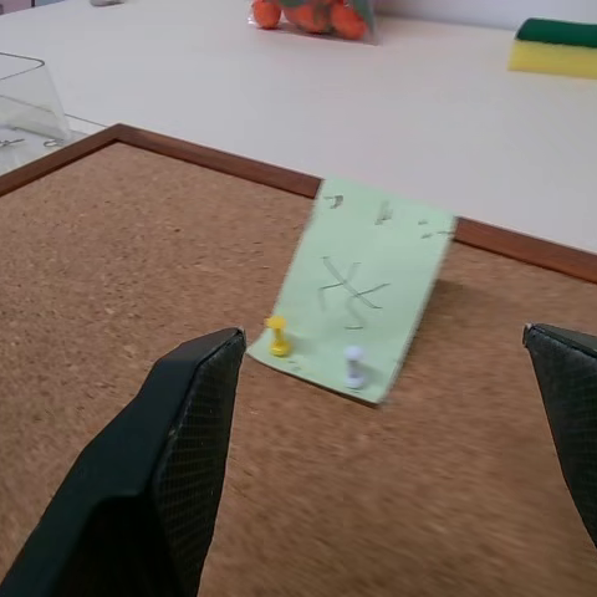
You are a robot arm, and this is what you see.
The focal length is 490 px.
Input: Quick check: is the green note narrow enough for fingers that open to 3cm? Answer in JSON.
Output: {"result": false}
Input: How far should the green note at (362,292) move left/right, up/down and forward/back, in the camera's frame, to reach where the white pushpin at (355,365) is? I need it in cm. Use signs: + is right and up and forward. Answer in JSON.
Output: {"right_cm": -0.3, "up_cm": -2.4, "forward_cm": -0.9}
